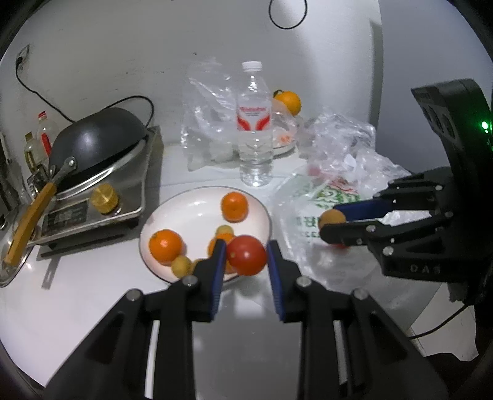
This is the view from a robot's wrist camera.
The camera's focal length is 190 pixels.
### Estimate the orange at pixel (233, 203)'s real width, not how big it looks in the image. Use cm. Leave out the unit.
3.7

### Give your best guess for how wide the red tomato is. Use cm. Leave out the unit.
2.3

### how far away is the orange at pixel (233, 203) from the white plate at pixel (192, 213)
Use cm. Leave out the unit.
7.8

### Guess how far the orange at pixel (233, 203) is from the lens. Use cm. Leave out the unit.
25.6

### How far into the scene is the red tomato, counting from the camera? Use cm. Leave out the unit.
11.0

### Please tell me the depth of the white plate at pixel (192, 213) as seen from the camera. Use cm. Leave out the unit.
29.1

